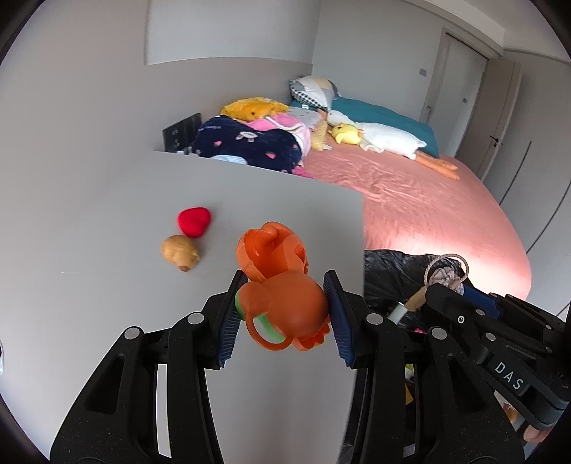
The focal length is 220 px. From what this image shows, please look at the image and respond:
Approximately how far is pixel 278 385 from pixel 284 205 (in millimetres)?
253

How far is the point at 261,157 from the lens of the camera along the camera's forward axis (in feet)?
1.651

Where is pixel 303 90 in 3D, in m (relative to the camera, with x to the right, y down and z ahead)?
(0.131, -1.089, 1.493)

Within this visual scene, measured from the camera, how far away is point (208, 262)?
247 mm

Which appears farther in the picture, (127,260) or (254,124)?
(254,124)

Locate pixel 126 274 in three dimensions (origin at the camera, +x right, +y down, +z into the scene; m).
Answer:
(-0.197, 0.057, 0.213)

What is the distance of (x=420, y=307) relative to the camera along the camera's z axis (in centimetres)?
53.2

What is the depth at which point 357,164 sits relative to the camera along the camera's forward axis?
1148mm

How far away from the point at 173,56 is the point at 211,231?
1.542 feet

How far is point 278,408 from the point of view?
14.3 cm

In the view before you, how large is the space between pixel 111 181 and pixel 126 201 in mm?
107

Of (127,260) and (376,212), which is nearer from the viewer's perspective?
(127,260)

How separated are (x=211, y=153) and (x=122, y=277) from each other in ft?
1.312

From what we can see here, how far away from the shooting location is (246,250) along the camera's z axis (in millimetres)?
106

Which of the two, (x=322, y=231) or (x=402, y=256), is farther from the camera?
(x=402, y=256)

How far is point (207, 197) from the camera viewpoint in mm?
334

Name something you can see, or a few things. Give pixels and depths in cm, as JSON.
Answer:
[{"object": "tan rounded plush animal", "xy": [179, 252], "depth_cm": 21.7}, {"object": "smooth matte grey tabletop", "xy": [142, 321], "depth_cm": 17.8}, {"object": "fuzzy red heart-shaped plush", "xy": [193, 220], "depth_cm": 26.5}, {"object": "glossy orange moulded-plastic toy", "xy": [281, 285], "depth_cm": 9.5}, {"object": "smooth salmon-pink sheet", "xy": [410, 199], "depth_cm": 96.9}]

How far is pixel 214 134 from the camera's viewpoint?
1.714 ft
